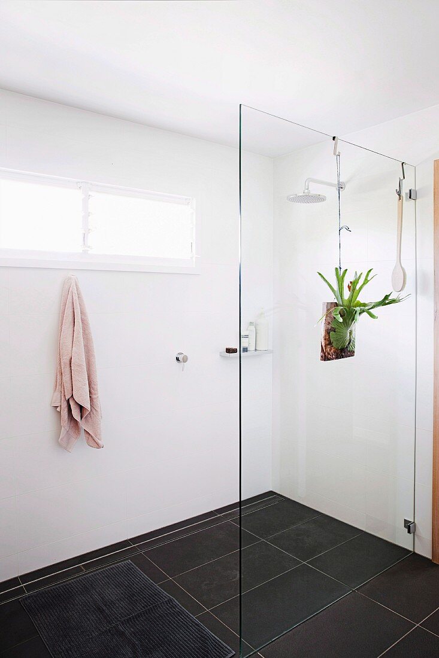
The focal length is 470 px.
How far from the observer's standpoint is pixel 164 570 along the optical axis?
250 centimetres

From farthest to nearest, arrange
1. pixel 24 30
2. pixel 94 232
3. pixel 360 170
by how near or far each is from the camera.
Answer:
pixel 94 232 > pixel 360 170 > pixel 24 30

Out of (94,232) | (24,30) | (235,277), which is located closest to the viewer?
(24,30)

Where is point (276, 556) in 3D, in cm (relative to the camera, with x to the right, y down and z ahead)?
(23, 93, 190)

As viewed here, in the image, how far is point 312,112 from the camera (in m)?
2.56

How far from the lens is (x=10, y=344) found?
2.39 m

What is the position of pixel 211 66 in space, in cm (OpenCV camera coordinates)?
(-3, -117, 208)

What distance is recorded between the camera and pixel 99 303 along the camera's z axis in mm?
2672

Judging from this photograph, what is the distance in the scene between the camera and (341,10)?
168 cm

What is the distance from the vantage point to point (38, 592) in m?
2.30

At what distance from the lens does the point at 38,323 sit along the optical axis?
246 centimetres

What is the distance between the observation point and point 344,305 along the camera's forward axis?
7.02 feet

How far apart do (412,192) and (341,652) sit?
221cm

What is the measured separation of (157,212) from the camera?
2.94 m

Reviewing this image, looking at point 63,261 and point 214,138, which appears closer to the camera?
point 63,261

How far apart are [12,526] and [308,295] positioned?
74.7 inches

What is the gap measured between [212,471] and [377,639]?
57.5 inches

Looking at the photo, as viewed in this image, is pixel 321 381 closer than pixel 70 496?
Yes

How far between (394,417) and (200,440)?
128cm

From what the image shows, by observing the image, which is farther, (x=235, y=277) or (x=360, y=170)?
(x=235, y=277)

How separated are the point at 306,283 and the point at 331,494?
963 millimetres

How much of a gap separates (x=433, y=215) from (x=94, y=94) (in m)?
1.87

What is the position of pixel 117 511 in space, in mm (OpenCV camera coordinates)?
(-611, 1089, 2789)
